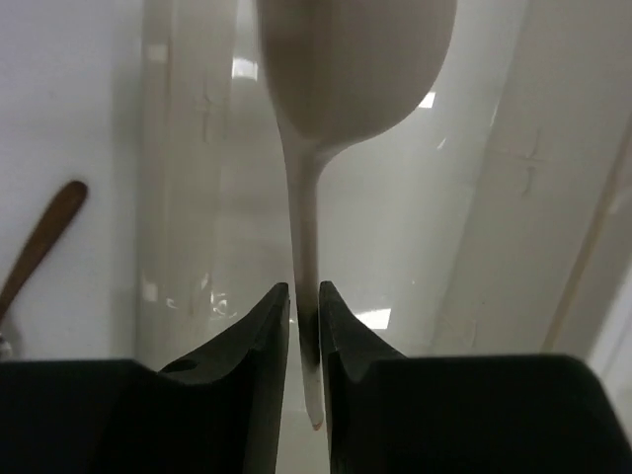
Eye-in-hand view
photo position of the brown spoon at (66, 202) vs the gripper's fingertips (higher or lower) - higher
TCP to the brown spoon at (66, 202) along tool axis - 49 mm
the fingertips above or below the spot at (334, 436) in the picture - above
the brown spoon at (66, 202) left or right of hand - left
